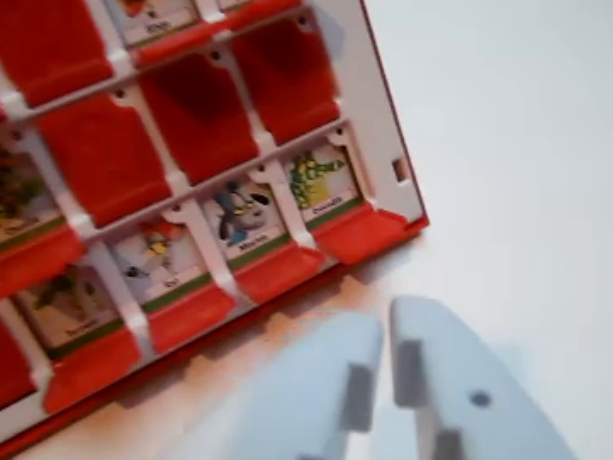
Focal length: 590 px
sensor-to-red flap board at pixel (408, 187) distance ... 219 mm
depth of the point at (561, 189) ... 244 mm
the point at (252, 245) camera range ... 211 mm
